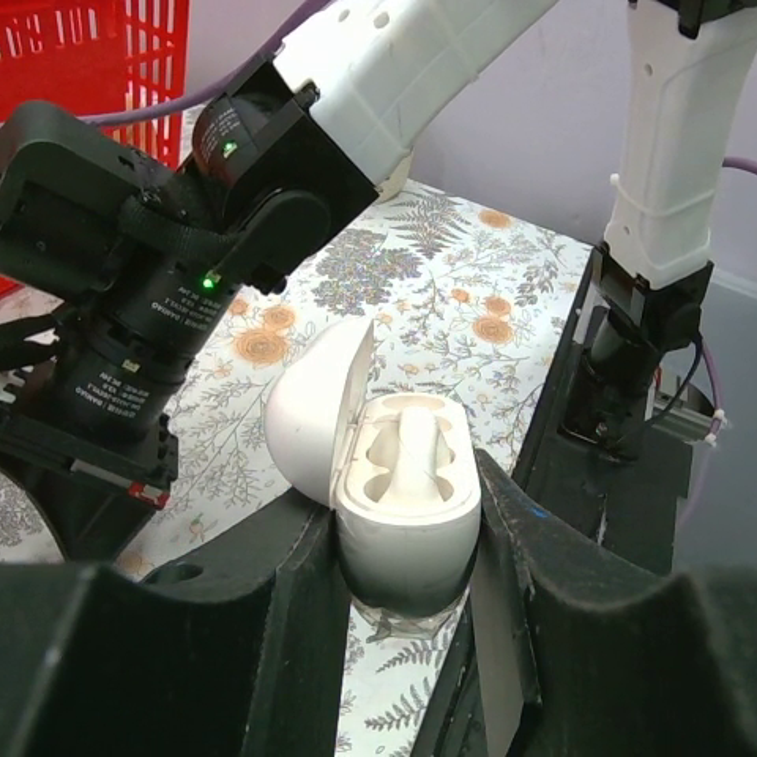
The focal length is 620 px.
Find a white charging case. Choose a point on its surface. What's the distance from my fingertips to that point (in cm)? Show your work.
Where the fingertips would meet: pixel (410, 459), depth: about 14.9 cm
White charging case: pixel (406, 497), depth: about 9.8 cm
Forward = object depth - fingertip depth = 9.8 - 14.9 = -5.1 cm
Right of the fingertips: about 0.0 cm
Down from the fingertips: about 0.0 cm
Straight-line distance = sqrt(forward^2 + right^2 + down^2) = sqrt((-5.1)^2 + 0.0^2 + 0.0^2) = 5.1 cm
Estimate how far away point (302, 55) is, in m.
0.262
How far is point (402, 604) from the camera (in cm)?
9.9
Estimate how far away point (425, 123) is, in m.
0.275
